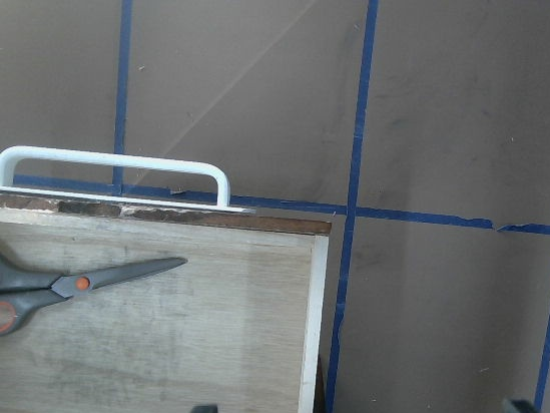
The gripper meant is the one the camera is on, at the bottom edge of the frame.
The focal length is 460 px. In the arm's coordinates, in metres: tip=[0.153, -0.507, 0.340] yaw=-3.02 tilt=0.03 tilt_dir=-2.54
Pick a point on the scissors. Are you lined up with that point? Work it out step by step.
Scissors: at (27, 291)
Where the gripper would land: (326, 270)
Offset right in the picture ≈ -0.233 m
Offset up in the picture ≈ 0.009 m, ignoring height (the point only appears below the landing spot because of the viewpoint)
Picture right, in the arm's axes = (cos(yaw), sin(yaw)) = (cos(-3.02), sin(-3.02)) = (-0.993, -0.121)
Picture up, in the arm's axes = (-sin(yaw), cos(yaw)) = (0.121, -0.993)
Move = offset right × picture right + offset up × picture up = -0.233 × (-0.993, -0.121) + 0.009 × (0.121, -0.993) = (0.232, 0.019) m
New position = tip + move = (0.153, -0.507) + (0.232, 0.019) = (0.385, -0.488) m
Length of the move = √(0.232² + 0.019²) = 0.233 m
Lined up (within 0.02 m)? 0.233 ≥ 0.02, so no
